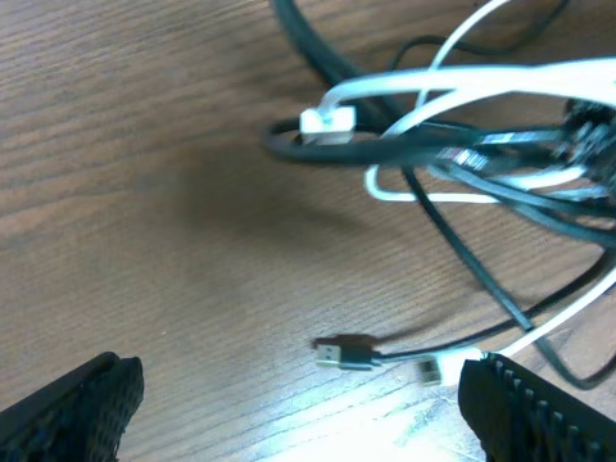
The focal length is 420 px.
Give me the range from the camera to the spot at pixel [547, 60]. Use a full sentence. Answer: Seen from the camera, the spot at pixel [547, 60] lies at a depth of 0.269 m.
Compute the depth of the white plug at [429, 374] in camera coordinates. Use a full sentence. Answer: Measured from the camera, the white plug at [429, 374] is 0.236 m away.
Along the viewing direction, how far away is the black USB plug at [342, 353]? Use a full sentence. Answer: The range from the camera to the black USB plug at [342, 353] is 0.235 m.
Is the spot at pixel [180, 180] at less than 0.4 m from the camera? Answer: yes
Hey, which is nearer the camera, the spot at pixel [343, 34] or the spot at pixel [315, 416]? Use a full sentence. Answer: Depth-wise, of the spot at pixel [343, 34] and the spot at pixel [315, 416], the nearer is the spot at pixel [315, 416].
Compute the depth of the spot at pixel [155, 248] in camera coordinates. Use a full sentence. Answer: The estimated depth of the spot at pixel [155, 248] from the camera is 0.242 m.
